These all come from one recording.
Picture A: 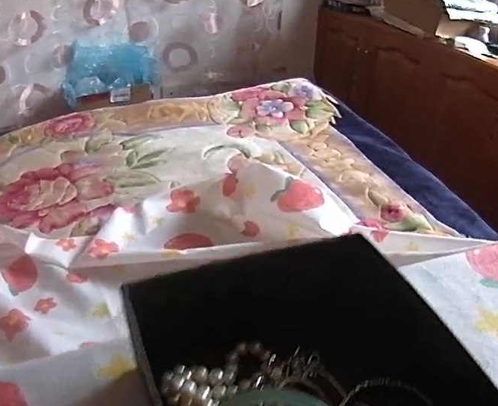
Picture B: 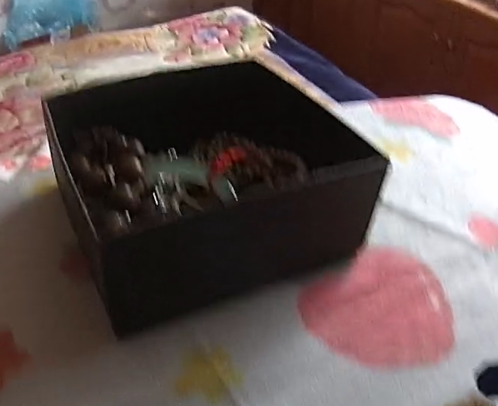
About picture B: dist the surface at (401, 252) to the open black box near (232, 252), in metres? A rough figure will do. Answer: around 0.10 metres
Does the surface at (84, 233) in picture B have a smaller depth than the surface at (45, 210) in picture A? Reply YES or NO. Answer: YES
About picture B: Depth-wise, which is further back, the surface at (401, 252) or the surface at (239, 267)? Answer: the surface at (401, 252)
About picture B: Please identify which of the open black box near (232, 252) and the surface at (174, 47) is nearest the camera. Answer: the open black box near (232, 252)
